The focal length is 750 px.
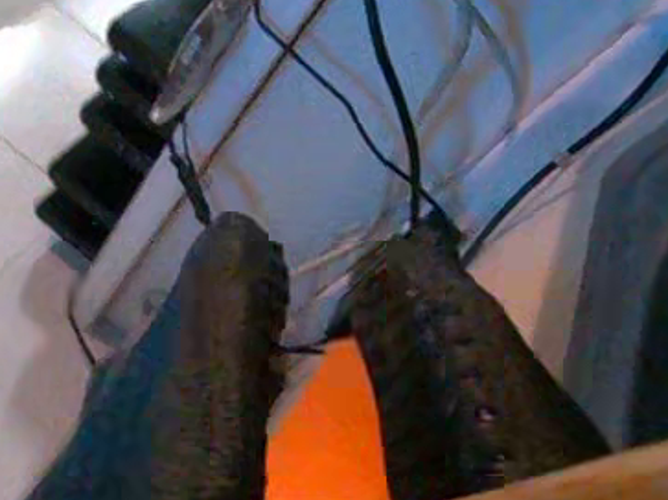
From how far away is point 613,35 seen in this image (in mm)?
455

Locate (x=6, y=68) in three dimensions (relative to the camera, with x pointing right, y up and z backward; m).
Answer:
(-0.466, 0.258, -0.998)

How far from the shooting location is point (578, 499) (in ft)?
0.218

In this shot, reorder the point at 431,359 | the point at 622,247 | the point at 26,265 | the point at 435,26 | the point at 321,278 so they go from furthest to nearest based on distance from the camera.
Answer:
the point at 26,265 > the point at 321,278 > the point at 435,26 > the point at 622,247 > the point at 431,359

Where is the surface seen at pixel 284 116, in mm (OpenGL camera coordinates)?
(-39, 107, -581)

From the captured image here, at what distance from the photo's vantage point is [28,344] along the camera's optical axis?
34.02 inches

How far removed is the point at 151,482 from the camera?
6.4 centimetres

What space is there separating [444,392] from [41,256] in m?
0.923

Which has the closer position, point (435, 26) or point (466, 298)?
point (466, 298)

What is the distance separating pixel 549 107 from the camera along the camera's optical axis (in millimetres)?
495

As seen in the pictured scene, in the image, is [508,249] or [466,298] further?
[508,249]

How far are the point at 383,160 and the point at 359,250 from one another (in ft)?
0.341

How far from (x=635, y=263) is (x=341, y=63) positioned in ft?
0.850

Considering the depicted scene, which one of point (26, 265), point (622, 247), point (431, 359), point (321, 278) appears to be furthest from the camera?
point (26, 265)

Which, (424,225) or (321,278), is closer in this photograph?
(424,225)

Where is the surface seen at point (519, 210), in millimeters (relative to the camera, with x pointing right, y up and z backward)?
(126, 28, -515)

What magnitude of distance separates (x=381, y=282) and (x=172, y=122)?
65.0cm

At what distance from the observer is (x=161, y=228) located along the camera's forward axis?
73.0cm

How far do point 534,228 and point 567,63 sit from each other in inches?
4.26

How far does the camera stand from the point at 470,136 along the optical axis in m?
0.537

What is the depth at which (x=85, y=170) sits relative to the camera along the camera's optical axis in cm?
79.4

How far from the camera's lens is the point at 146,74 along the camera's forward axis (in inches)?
26.21

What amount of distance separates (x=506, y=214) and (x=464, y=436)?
1.545 ft
